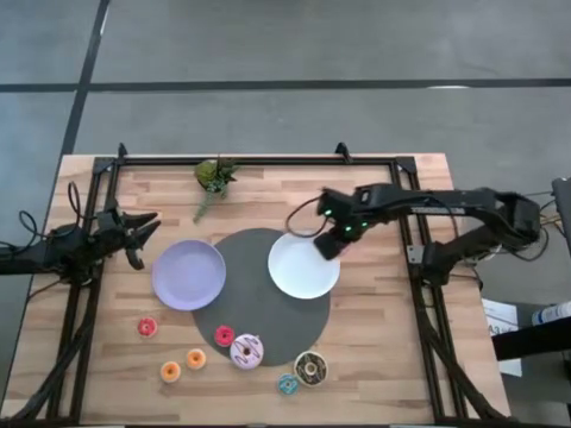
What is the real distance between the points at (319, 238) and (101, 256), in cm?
50.9
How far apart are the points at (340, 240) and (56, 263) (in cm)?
65.5
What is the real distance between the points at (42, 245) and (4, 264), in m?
0.10
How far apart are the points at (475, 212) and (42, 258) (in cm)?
88.9
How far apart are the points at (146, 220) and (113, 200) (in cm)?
9.2
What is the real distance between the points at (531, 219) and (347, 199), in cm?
32.3
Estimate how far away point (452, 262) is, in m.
0.87
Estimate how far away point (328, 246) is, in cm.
89.9
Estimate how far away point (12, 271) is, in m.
0.92
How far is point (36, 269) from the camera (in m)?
0.91
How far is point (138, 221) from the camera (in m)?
0.90
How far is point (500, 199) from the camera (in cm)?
71.3
